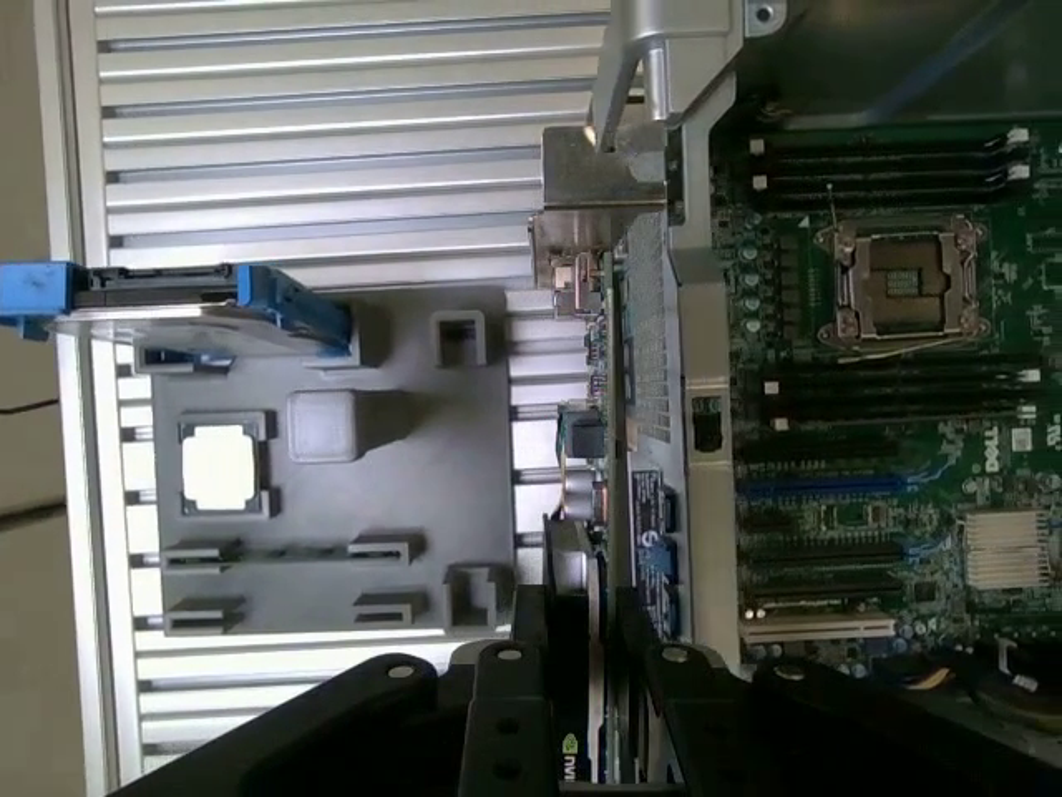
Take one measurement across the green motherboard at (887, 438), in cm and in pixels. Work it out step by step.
Actual size ≈ 30.5 cm
Endpoints: (887, 128), (887, 656)
Size in pixels = 656 − 128 = 528 px
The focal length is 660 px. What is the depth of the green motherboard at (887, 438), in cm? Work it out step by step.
Distance = focal length × actual size ÷ size in pixels = 660 × 30.5 ÷ 528 = 38.1 cm
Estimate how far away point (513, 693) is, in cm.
10.0
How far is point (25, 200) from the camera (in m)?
1.179
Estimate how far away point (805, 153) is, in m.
0.376
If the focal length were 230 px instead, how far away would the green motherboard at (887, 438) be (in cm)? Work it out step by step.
Distance = focal length × actual size ÷ size in pixels = 230 × 30.5 ÷ 528 = 13.3 cm
